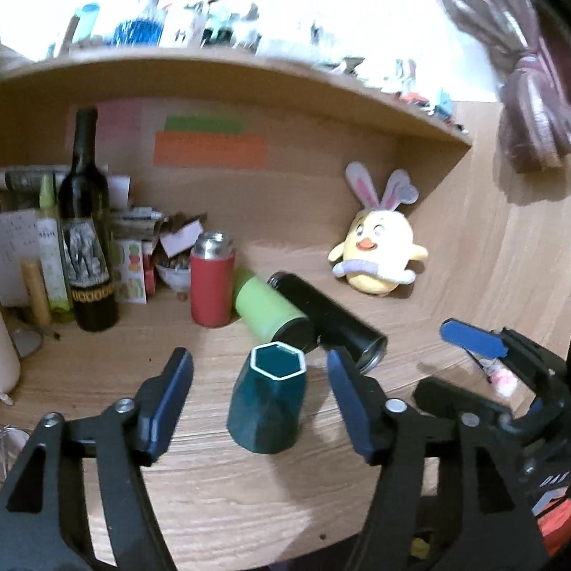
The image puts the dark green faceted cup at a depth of 8 in.
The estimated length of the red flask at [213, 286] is 5 in.
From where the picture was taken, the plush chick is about 19 in away.
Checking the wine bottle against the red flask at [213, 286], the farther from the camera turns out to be the red flask.
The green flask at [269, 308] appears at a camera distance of 13 in.
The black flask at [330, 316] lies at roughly 13 in from the camera.
